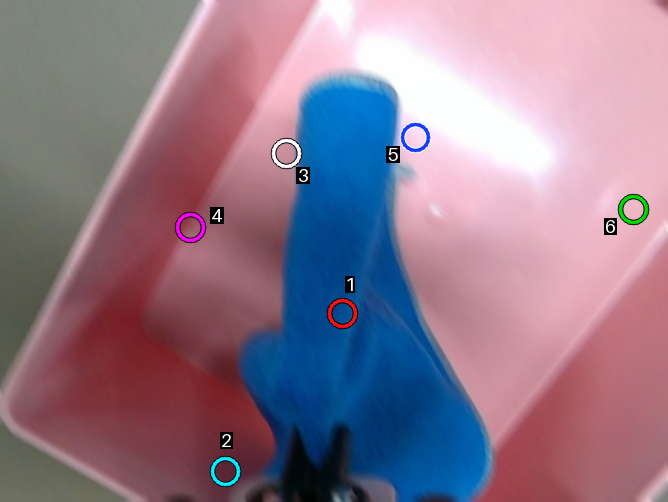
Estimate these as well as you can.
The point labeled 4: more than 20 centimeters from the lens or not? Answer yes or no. Yes.
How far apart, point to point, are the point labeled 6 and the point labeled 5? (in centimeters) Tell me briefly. The distance is about 12.4 centimeters.
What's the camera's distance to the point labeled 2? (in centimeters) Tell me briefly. 25.2 centimeters, roughly.
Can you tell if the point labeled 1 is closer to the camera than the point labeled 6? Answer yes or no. Yes.
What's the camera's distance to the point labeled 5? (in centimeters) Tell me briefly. Around 27.6 centimeters.
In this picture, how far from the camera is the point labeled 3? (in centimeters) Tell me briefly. About 28.3 centimeters from the camera.
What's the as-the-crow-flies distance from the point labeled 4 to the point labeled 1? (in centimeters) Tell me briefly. 18.1 centimeters or so.
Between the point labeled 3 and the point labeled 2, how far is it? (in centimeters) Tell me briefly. Straight line: 16.2 centimeters.
